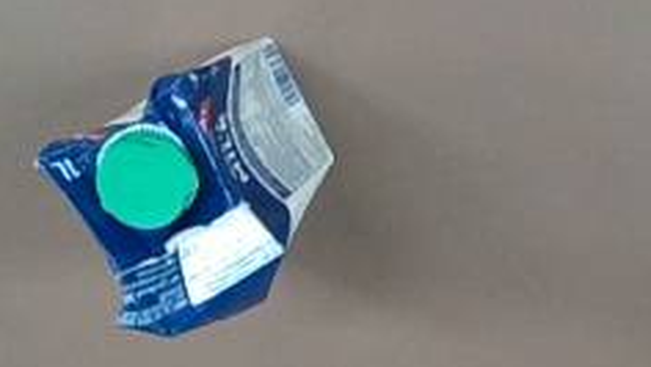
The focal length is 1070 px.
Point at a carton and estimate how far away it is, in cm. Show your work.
Location: (177, 197)
Edges: (149, 91), (258, 298)
Apparent size = √((258 - 149)² + (298 - 91)²) = 234 px
Actual size ≈ 7.9 cm
Distance = focal length × actual size / apparent size = 1070 × 7.9 / 234 = 36.1 cm
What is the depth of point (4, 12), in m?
0.529
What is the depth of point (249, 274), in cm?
35.3
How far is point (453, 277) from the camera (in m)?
0.554
